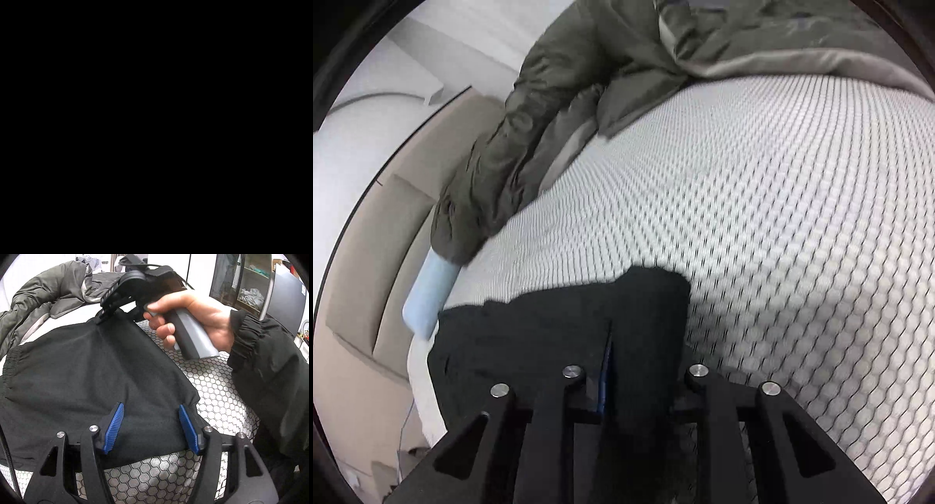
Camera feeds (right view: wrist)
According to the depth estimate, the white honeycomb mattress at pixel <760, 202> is 0.162 m from the camera.
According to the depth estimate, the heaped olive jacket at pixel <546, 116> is 0.425 m from the camera.
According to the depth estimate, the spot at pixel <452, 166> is 1.075 m from the camera.
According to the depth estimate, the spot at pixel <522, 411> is 0.062 m from the camera.
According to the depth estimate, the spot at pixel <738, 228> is 0.164 m from the camera.
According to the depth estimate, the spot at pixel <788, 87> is 0.194 m from the camera.
